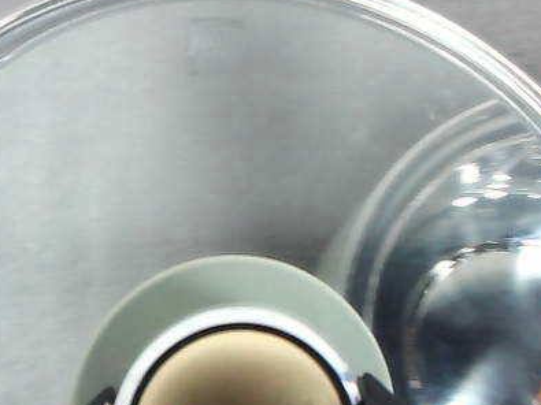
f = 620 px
Distance of the spot at pixel (173, 142) from the lens, in millimetres? Digits only.
447
How far away from the viewer does the spot at pixel (191, 352) sit, in millimetres? Digits only.
104
Judging by depth only, is the spot at pixel (363, 271) nearer to the viewer than the spot at pixel (459, 60)?
no
Find the depth of the spot at pixel (62, 8). In millimetres, please. Digits only.
160
What's the camera depth reading for the spot at pixel (125, 64), in millimetres? Digits only.
466
